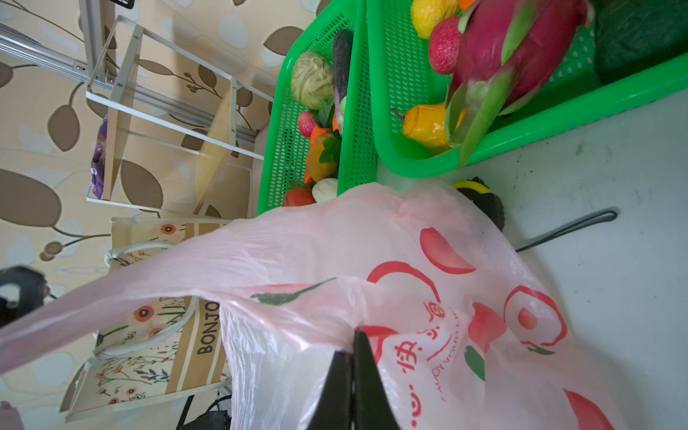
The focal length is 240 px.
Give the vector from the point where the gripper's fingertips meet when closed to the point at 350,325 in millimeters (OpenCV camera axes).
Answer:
(0, -7, 2)

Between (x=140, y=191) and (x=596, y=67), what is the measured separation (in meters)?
0.930

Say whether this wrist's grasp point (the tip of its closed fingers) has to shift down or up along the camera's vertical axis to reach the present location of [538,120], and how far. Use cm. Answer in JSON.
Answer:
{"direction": "up", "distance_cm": 10.4}

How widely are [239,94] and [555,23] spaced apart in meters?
0.759

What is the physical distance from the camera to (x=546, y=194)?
22.4cm

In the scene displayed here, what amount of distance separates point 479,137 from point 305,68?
366 millimetres

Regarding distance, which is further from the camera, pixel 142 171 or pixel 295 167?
pixel 142 171

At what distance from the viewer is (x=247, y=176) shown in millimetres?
850

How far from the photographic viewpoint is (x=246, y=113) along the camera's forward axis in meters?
0.803

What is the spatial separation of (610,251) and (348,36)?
1.378ft

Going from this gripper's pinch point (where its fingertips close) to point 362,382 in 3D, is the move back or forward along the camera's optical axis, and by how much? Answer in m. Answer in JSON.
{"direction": "back", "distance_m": 0.027}

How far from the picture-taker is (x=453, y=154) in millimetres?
196

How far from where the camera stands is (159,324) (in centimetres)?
44.1

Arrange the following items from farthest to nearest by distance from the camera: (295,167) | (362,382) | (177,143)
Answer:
(177,143) → (295,167) → (362,382)

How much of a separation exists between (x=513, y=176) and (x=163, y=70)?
83.9 centimetres

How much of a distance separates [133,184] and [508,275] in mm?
888

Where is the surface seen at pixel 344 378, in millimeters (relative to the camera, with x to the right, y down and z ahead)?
(-3, 45, 69)

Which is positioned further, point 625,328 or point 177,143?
point 177,143

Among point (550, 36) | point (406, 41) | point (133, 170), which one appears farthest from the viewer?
point (133, 170)

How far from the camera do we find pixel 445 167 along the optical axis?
0.201 m

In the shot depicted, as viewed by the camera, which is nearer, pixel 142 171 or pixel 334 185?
pixel 334 185

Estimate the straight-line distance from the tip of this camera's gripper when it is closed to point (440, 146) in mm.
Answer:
209

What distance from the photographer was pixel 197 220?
0.574m

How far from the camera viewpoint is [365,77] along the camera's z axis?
1.087ft

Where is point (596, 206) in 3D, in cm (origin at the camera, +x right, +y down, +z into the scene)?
(20.0, -0.2, 19.8)

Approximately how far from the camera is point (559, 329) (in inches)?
7.38

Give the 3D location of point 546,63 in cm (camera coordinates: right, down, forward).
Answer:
(14.7, -10.4, 18.3)
